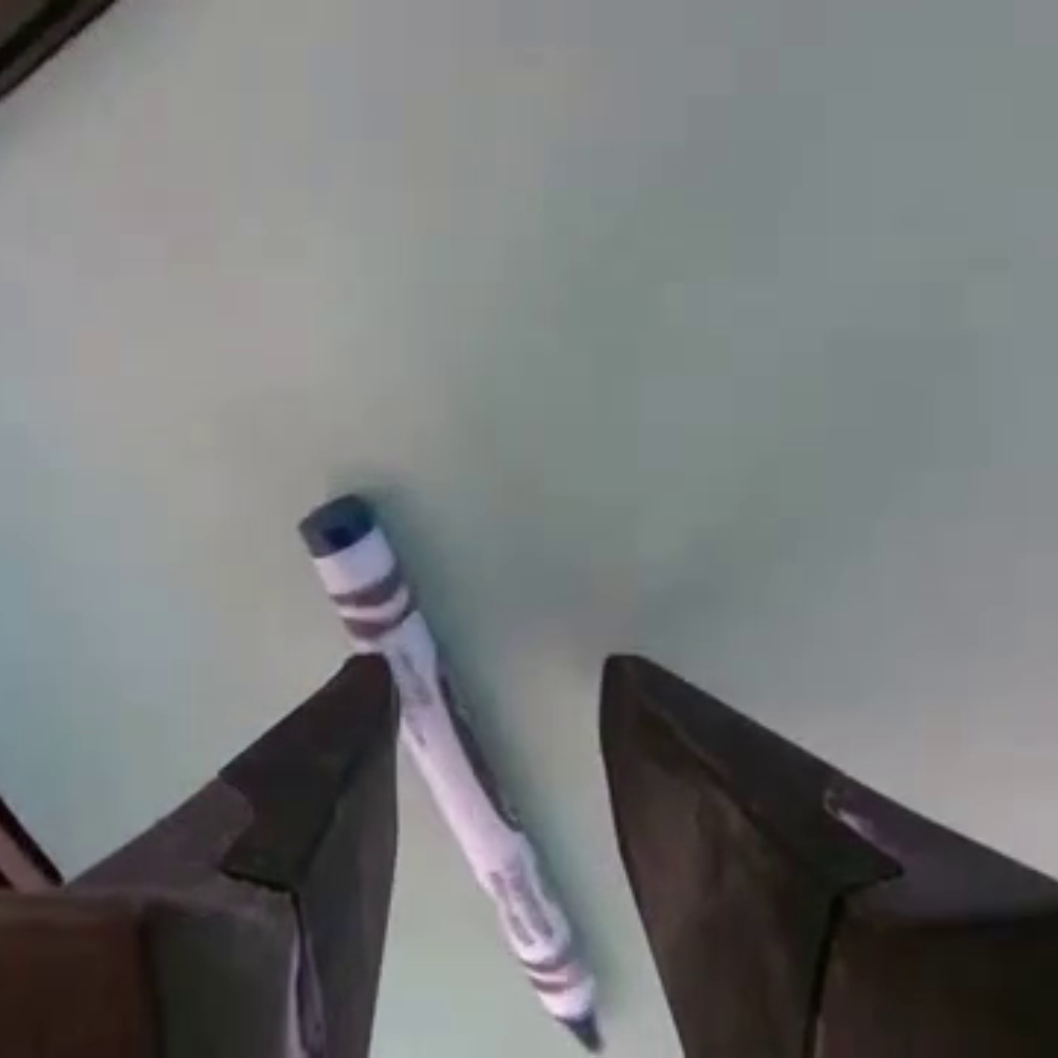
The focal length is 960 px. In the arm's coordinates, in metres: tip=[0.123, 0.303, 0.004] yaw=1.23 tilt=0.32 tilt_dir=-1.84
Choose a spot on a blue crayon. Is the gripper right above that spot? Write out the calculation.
Blue crayon: pixel (442, 771)
Where the gripper would land: (503, 697)
Error right in the picture ≈ -0.007 m
Error up in the picture ≈ -0.010 m
Picture right, in the arm's axes = (cos(yaw), sin(yaw)) = (cos(1.23), sin(1.23)) = (0.334, 0.942)
Picture up, in the arm's axes = (-sin(yaw), cos(yaw)) = (-0.942, 0.334)
Move = error right × picture right + error up × picture up = -0.007 × (0.334, 0.942) + (-0.010) × (-0.942, 0.334) = (0.007, -0.010) m
Target = tip + move = (0.123, 0.303) + (0.007, -0.010) = (0.130, 0.293) m
Distance to move = √(0.007² + (-0.010)²) = 0.012 m
Lined up (within 0.02 m)? 0.012 < 0.02, so yes
